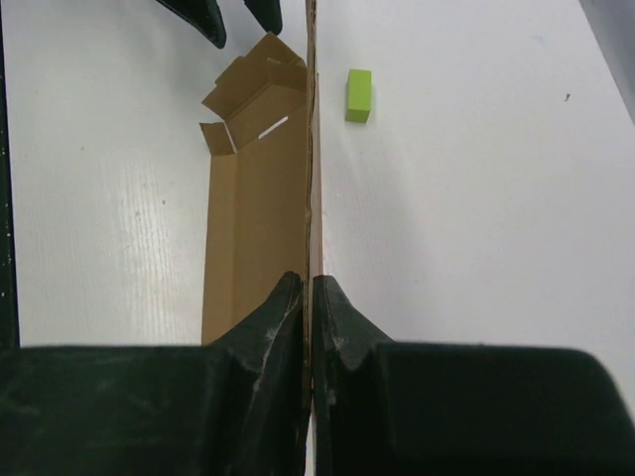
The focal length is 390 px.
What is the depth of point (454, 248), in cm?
41.0
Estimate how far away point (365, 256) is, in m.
0.399
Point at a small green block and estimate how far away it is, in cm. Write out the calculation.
Location: (358, 89)
Edges: (357, 121), (360, 69)
Span in the image = √((360 - 357)² + (121 - 69)²) = 52 px
Real span ≈ 5.5 cm
Distance = focal length · real span / span in the image = 390 · 5.5 / 52 = 41.2 cm
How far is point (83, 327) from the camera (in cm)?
36.0
